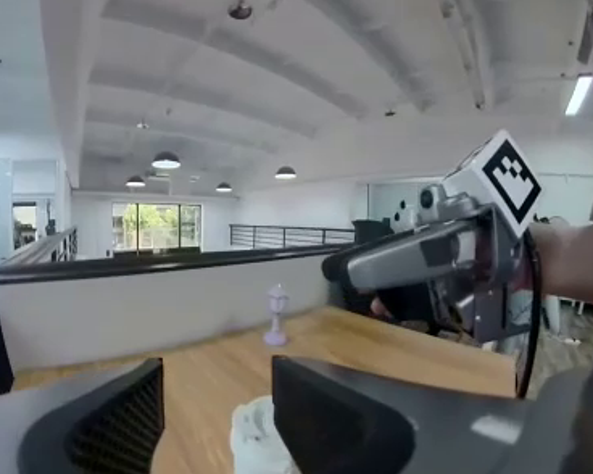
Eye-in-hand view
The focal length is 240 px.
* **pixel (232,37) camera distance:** 108.0 inches.
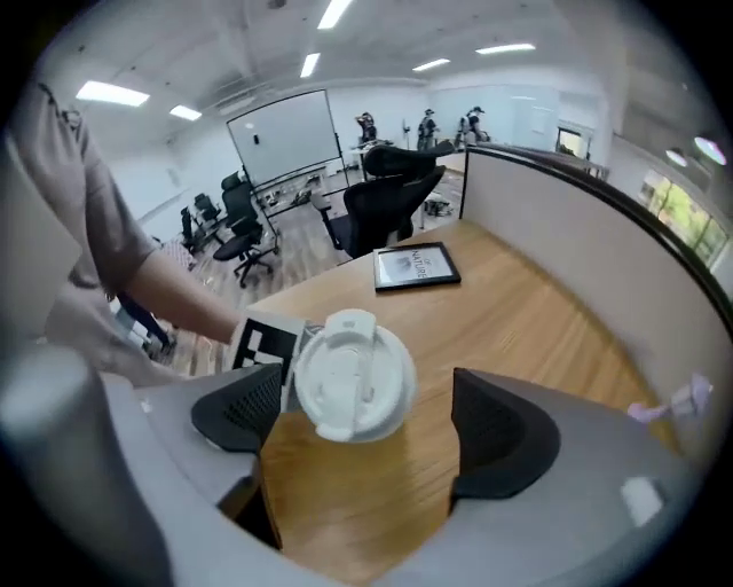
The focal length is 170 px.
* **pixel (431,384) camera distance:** 9.7 inches.
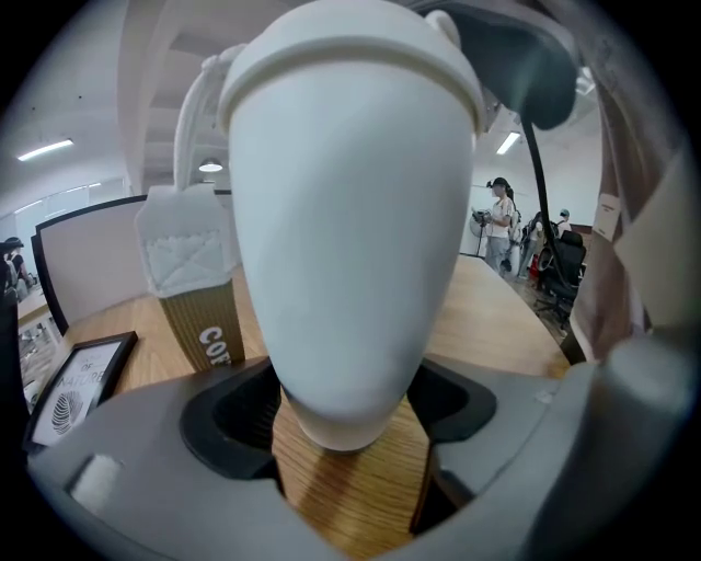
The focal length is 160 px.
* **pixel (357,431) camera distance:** 2.5 inches.
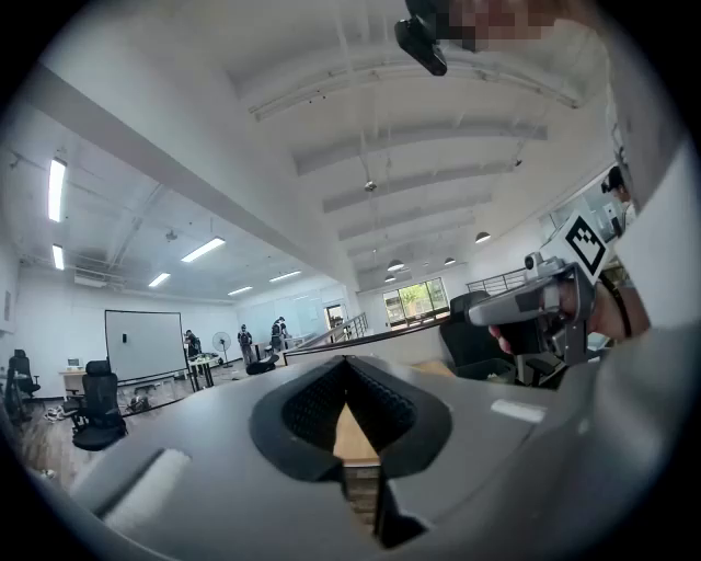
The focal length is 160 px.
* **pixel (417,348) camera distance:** 44.0 inches.
